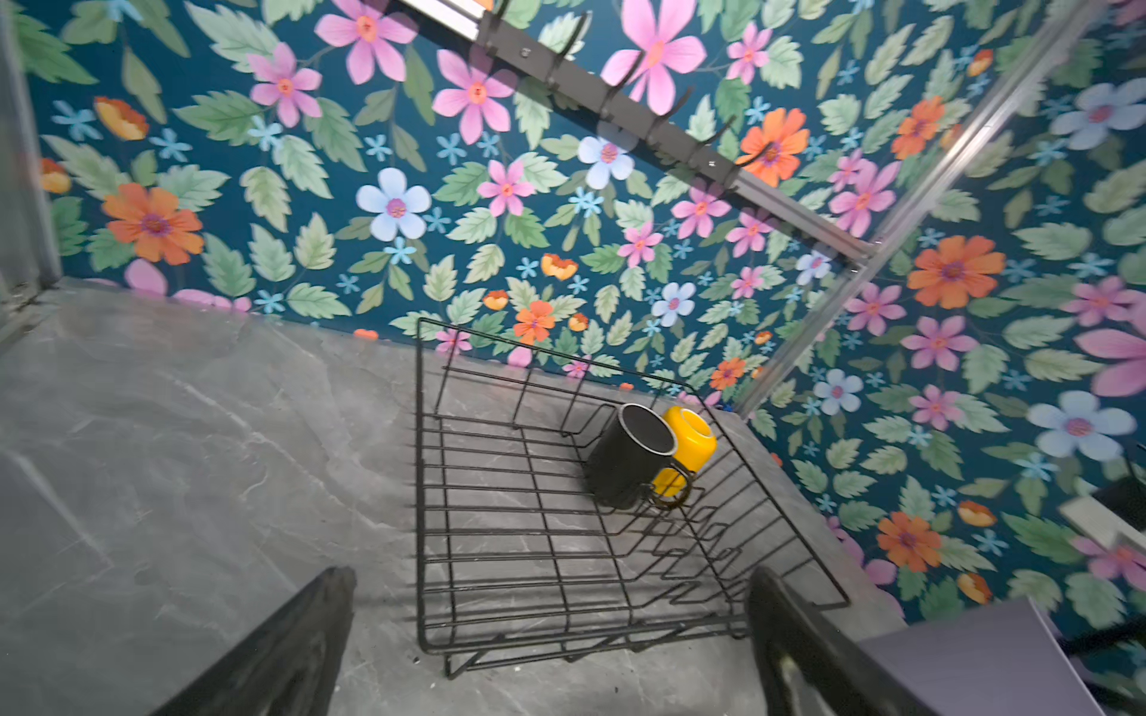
What gripper opening do I need for the black mug seen at [630, 456]? Roughly is fine.
Answer:
11 cm
the dish rack or the yellow mug seen at [690, 428] nearer to camera
Answer:
The dish rack
What's the depth of the black mug seen at [630, 456] in this frame? Roughly is fine.
Answer:
46 cm
